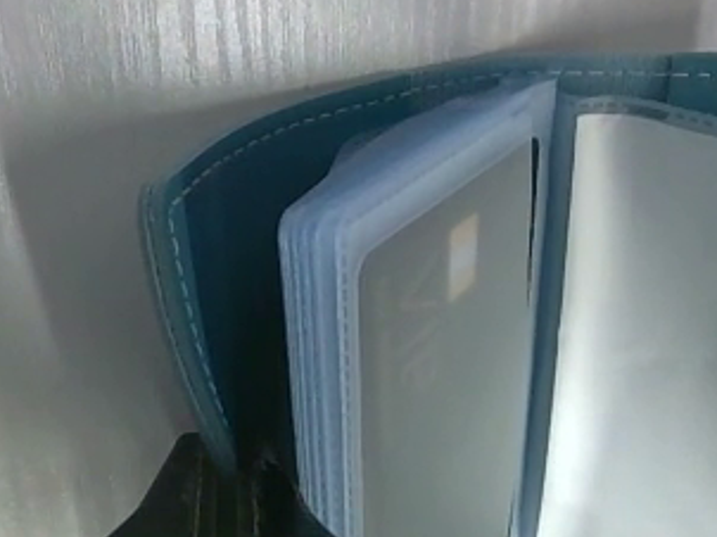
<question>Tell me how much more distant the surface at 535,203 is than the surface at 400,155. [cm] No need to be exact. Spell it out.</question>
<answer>Three centimetres.</answer>
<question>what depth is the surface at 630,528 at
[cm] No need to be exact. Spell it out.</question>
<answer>Sixteen centimetres.</answer>
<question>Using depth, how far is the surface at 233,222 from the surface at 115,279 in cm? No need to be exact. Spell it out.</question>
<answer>Two centimetres.</answer>
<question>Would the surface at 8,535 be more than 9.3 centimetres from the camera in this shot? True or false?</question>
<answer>True.</answer>
